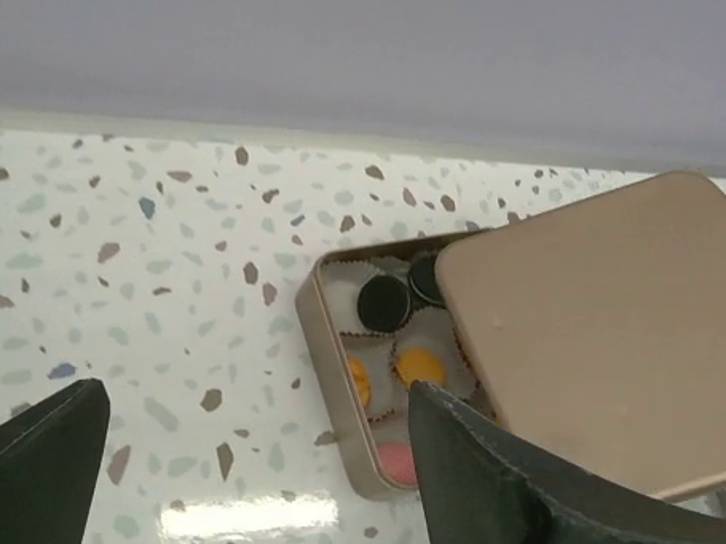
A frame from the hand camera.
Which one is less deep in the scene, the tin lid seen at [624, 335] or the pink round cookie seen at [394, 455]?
tin lid
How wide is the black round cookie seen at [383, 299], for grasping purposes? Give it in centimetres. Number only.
4.1
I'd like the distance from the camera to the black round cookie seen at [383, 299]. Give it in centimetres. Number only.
50.3
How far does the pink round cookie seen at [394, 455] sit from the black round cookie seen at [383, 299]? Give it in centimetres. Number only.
12.3
